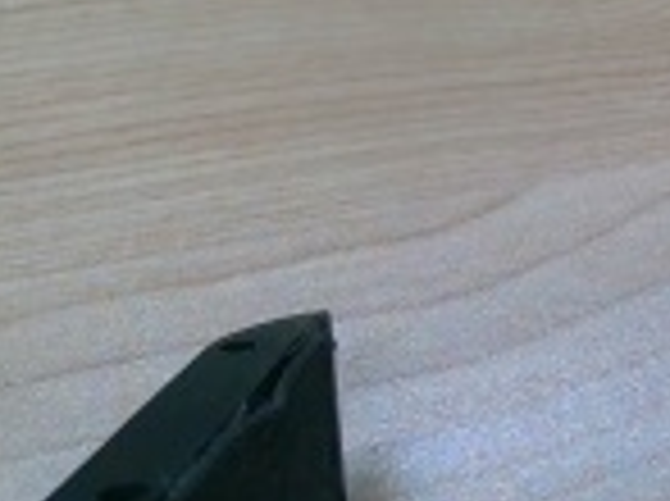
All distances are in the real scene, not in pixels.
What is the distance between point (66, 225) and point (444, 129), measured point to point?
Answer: 1.9 inches
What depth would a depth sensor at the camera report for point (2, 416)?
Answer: 4.7 inches
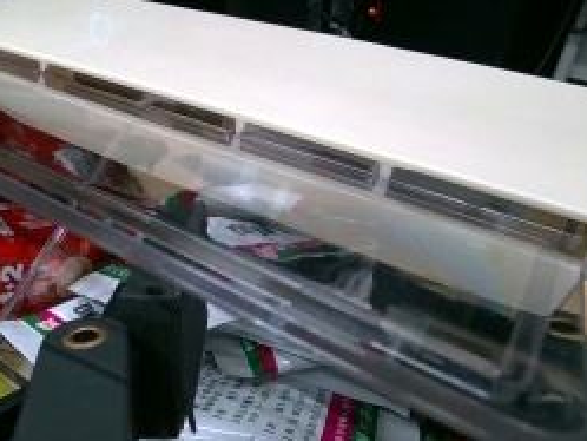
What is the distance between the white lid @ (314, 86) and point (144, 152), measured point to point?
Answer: 2.2 inches
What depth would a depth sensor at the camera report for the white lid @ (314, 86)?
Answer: 6.1 inches
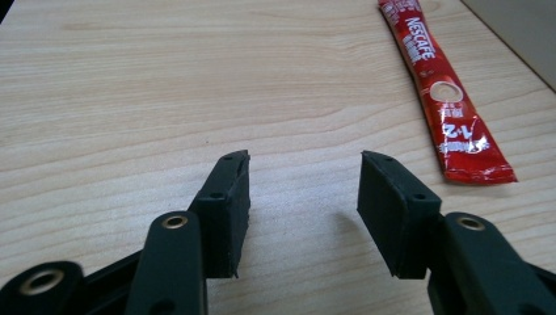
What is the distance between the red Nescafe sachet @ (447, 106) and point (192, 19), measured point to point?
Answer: 6.3 inches
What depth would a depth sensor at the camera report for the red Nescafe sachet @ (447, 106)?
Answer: 5.4 inches
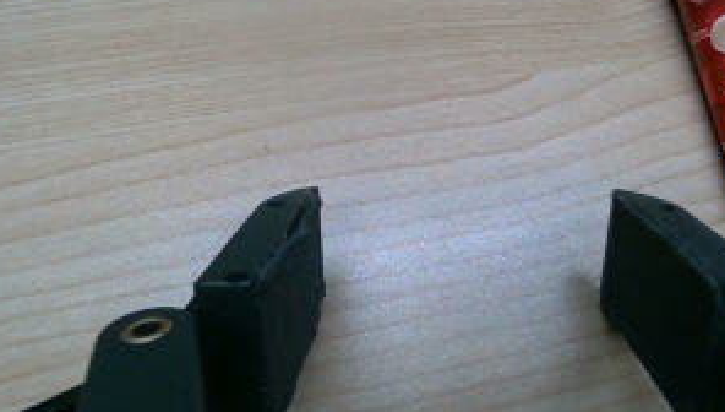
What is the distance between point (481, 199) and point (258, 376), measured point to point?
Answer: 2.6 inches
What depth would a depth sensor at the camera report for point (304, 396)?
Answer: 3.9 inches
